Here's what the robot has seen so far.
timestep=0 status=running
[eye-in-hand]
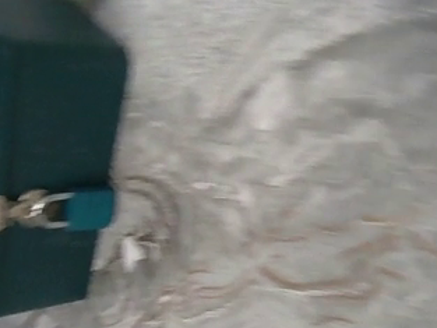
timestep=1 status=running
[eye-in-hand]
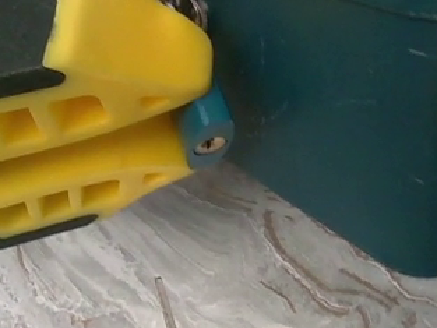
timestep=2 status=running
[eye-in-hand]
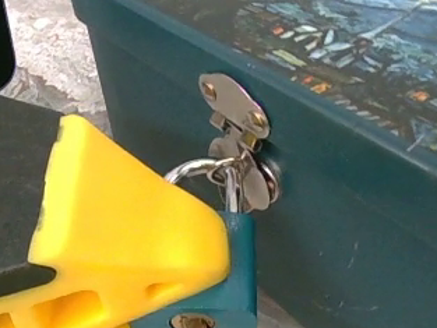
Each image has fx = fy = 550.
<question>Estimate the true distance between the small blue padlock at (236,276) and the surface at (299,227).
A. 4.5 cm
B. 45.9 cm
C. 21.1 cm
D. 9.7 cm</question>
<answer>A</answer>
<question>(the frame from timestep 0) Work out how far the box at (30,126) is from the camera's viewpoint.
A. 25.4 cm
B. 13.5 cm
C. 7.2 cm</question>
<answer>A</answer>
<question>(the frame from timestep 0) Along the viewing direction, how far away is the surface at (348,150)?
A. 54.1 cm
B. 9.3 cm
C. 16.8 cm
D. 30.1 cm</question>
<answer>C</answer>
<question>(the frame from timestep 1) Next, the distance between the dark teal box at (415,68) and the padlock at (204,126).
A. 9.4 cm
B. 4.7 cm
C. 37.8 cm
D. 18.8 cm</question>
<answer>B</answer>
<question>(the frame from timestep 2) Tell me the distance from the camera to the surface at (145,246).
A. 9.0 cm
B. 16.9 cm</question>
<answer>A</answer>
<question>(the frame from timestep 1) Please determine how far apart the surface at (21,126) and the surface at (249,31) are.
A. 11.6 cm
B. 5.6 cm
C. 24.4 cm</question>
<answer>B</answer>
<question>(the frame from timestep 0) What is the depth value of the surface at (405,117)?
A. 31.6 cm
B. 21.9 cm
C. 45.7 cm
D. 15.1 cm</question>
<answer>D</answer>
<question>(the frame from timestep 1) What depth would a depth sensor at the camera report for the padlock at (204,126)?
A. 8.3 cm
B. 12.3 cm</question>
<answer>B</answer>
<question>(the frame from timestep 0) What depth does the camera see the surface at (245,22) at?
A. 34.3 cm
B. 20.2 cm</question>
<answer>B</answer>
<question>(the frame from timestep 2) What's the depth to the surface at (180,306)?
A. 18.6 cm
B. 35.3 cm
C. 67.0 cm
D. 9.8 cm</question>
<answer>D</answer>
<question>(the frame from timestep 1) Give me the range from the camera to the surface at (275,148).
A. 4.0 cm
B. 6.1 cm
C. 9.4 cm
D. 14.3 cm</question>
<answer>D</answer>
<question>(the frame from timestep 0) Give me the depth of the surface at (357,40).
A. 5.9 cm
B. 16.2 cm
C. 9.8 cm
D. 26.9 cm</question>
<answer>B</answer>
